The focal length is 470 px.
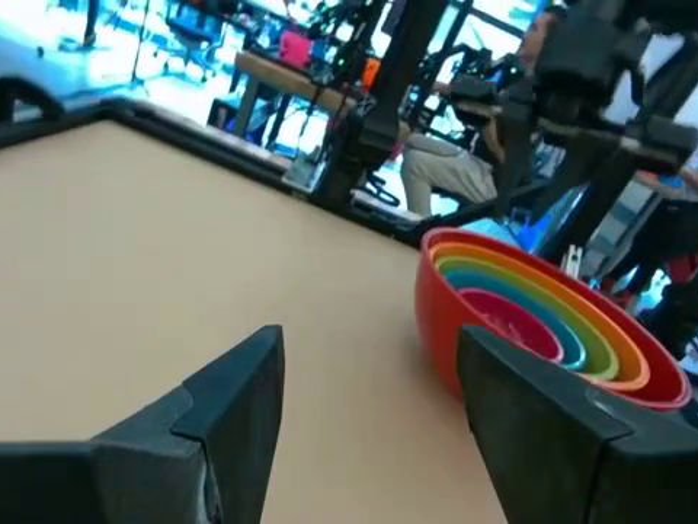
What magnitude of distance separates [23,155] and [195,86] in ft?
6.733

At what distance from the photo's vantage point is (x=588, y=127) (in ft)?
1.226

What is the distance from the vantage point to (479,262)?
1.713ft

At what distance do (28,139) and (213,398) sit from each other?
51.8cm

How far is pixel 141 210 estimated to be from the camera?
0.455 m

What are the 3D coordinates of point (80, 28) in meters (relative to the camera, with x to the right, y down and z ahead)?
(-1.224, -1.065, 2.077)

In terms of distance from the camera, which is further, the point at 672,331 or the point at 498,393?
the point at 672,331

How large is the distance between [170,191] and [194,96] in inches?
74.16

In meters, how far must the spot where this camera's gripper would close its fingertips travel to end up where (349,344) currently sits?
0.324

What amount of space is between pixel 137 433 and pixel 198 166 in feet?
1.910

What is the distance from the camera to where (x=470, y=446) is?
0.383 meters

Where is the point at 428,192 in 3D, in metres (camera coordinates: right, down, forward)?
(0.340, -0.299, 2.061)

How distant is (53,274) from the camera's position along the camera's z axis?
0.335 meters

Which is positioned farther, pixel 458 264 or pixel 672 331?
pixel 672 331

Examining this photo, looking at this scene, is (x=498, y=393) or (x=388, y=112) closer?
(x=498, y=393)

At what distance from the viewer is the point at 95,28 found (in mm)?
2066

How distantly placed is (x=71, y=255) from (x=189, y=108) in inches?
73.22

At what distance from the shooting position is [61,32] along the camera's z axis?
2.063 meters

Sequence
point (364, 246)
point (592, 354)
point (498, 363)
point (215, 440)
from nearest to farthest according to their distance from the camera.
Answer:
point (215, 440) < point (498, 363) < point (592, 354) < point (364, 246)

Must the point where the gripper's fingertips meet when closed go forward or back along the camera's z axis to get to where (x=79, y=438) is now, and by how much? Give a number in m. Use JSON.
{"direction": "forward", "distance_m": 0.140}

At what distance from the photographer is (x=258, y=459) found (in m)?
0.083

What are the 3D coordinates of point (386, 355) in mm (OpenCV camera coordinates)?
(34, 87, 438)

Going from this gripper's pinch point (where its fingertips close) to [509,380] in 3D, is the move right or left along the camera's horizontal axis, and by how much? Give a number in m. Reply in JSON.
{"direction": "right", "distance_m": 0.022}

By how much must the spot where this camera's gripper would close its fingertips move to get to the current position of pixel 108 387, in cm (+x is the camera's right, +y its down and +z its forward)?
(-15.4, 5.8, 17.2)

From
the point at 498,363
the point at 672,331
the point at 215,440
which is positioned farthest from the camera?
the point at 672,331

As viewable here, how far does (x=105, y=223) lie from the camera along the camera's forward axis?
41.1 cm

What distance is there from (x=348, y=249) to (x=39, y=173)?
0.344 metres
